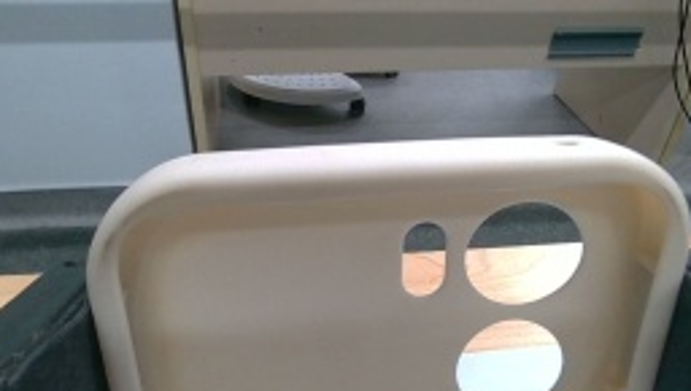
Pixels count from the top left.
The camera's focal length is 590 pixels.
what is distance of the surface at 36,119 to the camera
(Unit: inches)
~48.9 in
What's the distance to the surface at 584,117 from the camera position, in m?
~1.904 m
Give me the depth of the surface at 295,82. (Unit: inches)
~70.6 in
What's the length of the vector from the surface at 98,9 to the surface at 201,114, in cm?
~29.2 cm
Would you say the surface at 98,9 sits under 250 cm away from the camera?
yep
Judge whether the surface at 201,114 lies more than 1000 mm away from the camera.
yep
